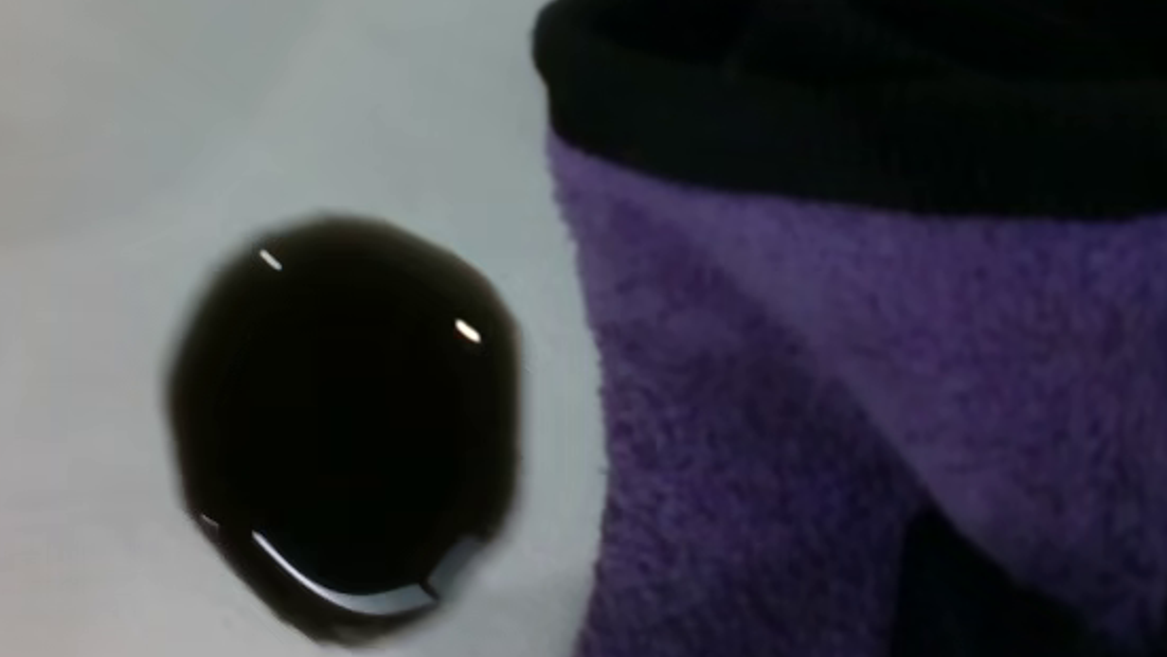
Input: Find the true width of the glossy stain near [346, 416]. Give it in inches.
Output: The glossy stain near [346, 416]: about 1.5 inches.
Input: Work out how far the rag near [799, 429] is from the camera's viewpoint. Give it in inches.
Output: About 4.1 inches from the camera.
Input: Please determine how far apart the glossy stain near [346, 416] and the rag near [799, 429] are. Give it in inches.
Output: Around 2.1 inches, point to point.
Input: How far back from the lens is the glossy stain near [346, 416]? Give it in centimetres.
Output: 13.8 centimetres, roughly.
